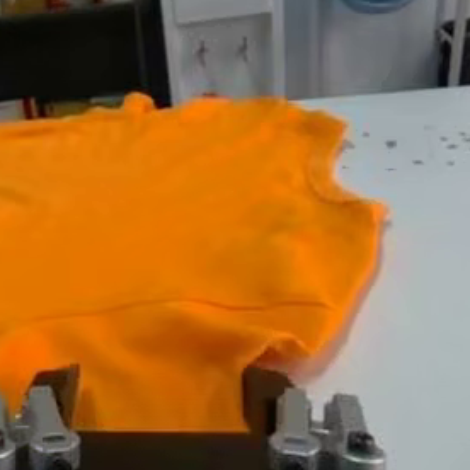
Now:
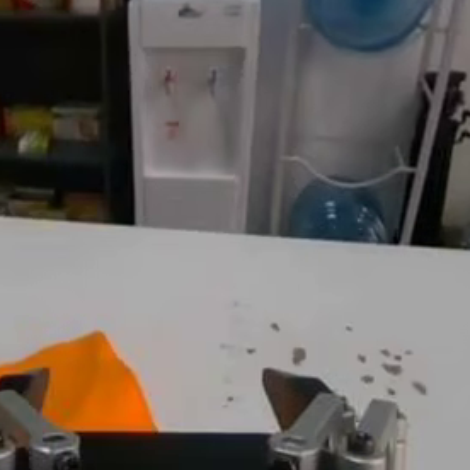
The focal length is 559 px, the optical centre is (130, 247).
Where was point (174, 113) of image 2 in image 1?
[210, 81]
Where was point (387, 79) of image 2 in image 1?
[406, 35]
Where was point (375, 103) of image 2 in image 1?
[397, 59]
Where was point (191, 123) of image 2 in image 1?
[227, 91]
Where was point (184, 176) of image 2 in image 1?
hidden
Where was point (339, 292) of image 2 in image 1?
[412, 113]
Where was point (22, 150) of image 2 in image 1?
hidden
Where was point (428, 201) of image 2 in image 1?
hidden
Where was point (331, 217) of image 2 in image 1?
hidden
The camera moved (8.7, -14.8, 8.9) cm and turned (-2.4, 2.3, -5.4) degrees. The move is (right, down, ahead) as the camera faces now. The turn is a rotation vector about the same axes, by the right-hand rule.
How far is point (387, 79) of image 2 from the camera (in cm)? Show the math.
Same point in image 1: (406, 35)
Lens distortion: small
With the camera's turn undone = (406, 35) rotated by (2.4, -2.3, 5.4) degrees = (402, 38)
Disparity in y = 38 - 79 = -41 px
Pixels from centre = 38 - 247 = -209 px
Depth = (focal length * move down - pixels from centre * move ahead) / disparity = (559 * (-14.8) - (-209) * 8.9) / (-41) = (-8273.2 - (-1860.1)) / (-41) = -6413.1 / (-41) = 156.4 cm
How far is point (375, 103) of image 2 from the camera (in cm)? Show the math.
Same point in image 1: (397, 59)
Lens distortion: small
With the camera's turn undone = (397, 59) rotated by (2.4, -2.3, 5.4) degrees = (391, 61)
Disparity in y = 61 - 103 = -42 px
Pixels from centre = 61 - 247 = -186 px
Depth = (focal length * move down - pixels from centre * move ahead) / disparity = (559 * (-14.8) - (-186) * 8.9) / (-42) = (-8273.2 - (-1655.4)) / (-42) = -6617.8 / (-42) = 157.6 cm
